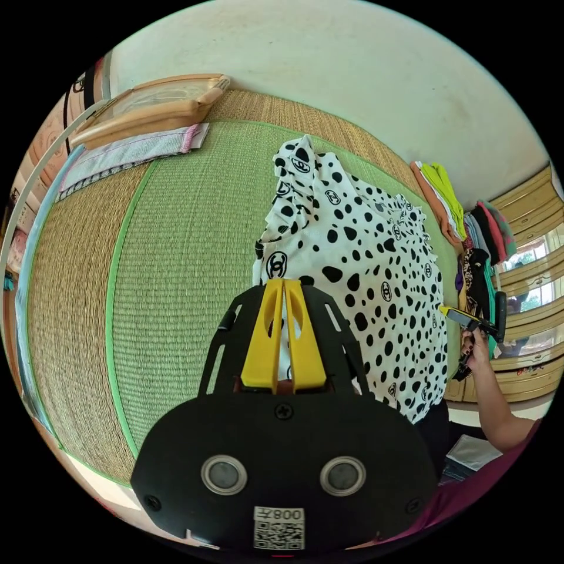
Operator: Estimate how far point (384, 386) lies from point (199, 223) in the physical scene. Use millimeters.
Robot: 366 mm
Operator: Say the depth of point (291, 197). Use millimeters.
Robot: 219 mm
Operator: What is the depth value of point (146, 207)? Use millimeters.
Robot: 152 mm
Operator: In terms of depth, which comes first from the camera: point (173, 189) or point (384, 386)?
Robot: Point (173, 189)
